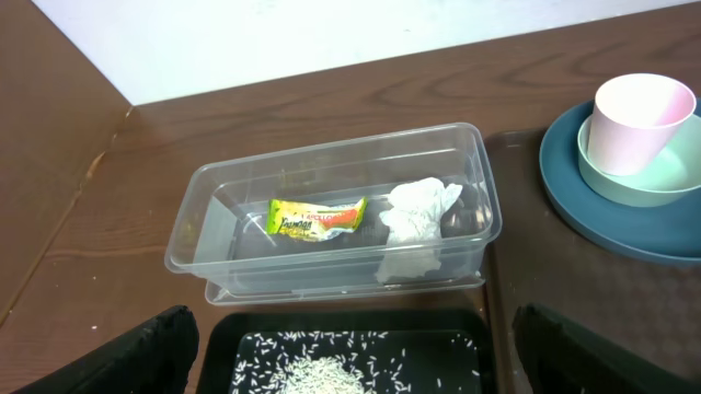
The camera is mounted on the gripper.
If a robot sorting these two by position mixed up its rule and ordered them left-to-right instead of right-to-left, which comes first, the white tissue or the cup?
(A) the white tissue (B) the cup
(A)

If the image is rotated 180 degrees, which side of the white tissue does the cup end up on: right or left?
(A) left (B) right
(A)

